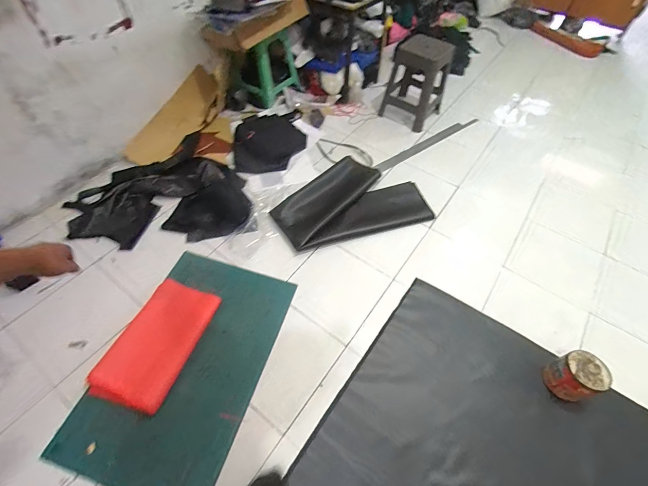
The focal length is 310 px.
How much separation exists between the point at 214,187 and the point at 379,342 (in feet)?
3.90

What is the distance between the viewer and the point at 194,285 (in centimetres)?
143.7

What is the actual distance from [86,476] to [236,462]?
489 millimetres

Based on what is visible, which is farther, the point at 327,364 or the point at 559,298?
the point at 559,298

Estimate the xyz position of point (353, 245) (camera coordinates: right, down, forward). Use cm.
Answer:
(15.1, 1.1, 161.4)

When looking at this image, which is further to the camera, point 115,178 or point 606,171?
point 606,171

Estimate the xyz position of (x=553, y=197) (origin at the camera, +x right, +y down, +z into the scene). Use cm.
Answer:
(135.5, -27.1, 185.2)

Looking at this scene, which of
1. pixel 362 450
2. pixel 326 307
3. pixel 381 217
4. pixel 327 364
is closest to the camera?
pixel 362 450

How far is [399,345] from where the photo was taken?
4.351 feet

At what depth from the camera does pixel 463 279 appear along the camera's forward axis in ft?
5.08

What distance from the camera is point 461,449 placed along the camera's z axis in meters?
1.10

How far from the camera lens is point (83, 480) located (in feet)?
3.40

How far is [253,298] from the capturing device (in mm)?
1431

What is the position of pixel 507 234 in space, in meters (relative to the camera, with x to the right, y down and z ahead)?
(1.005, -0.047, 1.720)

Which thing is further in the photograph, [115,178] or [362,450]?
[115,178]

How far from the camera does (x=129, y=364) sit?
123.7 cm

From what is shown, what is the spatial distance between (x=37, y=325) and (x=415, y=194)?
1.91m

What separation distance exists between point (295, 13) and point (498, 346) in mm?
2269

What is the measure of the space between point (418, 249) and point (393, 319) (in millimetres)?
417

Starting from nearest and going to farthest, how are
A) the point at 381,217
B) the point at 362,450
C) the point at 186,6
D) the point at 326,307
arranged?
the point at 362,450, the point at 326,307, the point at 381,217, the point at 186,6

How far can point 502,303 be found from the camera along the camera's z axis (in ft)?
4.81

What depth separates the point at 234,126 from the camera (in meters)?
2.17

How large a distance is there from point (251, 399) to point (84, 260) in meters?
1.04
